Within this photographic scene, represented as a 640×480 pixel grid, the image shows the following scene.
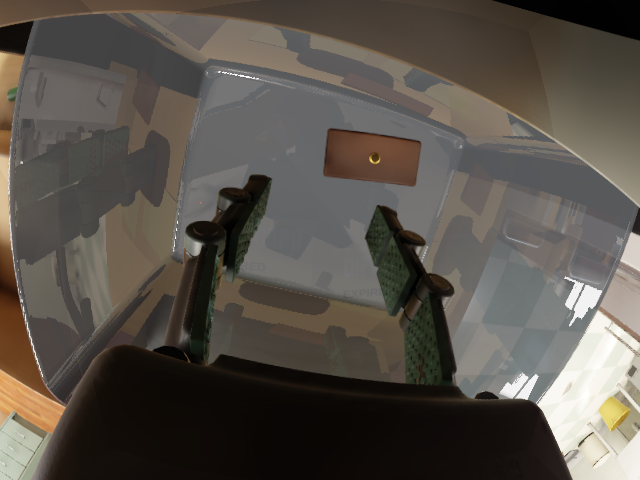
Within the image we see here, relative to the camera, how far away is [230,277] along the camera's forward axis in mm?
123

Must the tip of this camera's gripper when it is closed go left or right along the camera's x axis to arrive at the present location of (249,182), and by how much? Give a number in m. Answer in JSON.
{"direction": "left", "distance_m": 0.039}

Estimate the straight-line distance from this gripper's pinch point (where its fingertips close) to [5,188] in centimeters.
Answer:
31.1

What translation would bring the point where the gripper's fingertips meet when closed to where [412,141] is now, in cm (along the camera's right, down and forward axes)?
(5.7, -5.2, 1.0)

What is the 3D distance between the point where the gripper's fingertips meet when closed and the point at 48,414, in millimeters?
2693

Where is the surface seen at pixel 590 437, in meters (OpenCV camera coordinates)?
(2.872, 2.097, 1.874)

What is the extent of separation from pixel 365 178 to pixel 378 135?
28 mm

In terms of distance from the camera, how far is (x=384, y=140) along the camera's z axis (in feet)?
0.59

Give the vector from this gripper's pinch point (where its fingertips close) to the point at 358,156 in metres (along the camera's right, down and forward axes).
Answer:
(0.023, -0.041, 0.011)

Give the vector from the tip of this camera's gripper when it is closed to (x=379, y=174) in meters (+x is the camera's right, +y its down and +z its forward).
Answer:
(0.036, -0.031, 0.015)

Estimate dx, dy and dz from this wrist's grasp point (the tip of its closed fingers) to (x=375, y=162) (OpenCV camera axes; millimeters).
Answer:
(33, -37, 11)

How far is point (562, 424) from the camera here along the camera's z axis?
1.70m

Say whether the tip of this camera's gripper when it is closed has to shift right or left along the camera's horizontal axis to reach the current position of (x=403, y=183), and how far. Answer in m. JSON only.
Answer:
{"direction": "right", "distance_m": 0.053}

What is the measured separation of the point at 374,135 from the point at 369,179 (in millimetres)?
27

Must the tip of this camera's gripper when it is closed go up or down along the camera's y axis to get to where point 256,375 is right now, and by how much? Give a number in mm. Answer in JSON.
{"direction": "down", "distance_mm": 33}

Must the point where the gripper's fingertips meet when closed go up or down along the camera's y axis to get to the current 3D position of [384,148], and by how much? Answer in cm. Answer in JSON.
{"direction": "up", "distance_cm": 4.7}

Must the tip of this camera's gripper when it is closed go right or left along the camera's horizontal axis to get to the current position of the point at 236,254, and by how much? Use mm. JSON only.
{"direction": "left", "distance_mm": 33}

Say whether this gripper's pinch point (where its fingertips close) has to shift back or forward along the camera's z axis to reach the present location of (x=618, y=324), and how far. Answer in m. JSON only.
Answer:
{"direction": "forward", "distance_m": 0.471}

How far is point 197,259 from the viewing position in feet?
0.33

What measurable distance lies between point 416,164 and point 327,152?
5.7 cm
